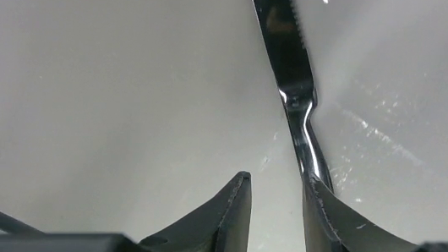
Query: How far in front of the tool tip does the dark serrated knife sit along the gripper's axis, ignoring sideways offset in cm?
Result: roughly 6.6 centimetres
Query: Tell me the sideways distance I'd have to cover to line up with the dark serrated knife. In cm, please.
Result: 0.6 centimetres to the right
